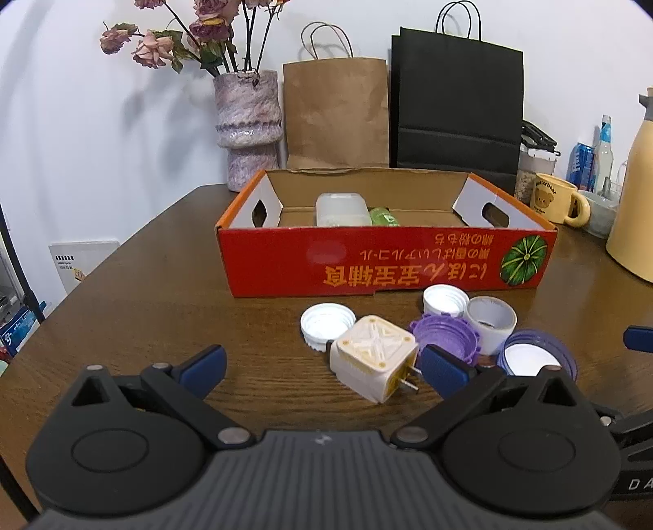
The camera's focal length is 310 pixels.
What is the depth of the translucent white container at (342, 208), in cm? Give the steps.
True size: about 6.5 cm
Edges: (315, 210), (367, 210)
Size in the image = 367 - 315 = 52 px
Distance from the camera = focal length * true size / size in the image = 310 * 6.5 / 52 = 38.8 cm
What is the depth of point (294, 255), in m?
0.25
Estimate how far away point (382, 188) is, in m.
0.45
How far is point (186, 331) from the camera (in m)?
0.24
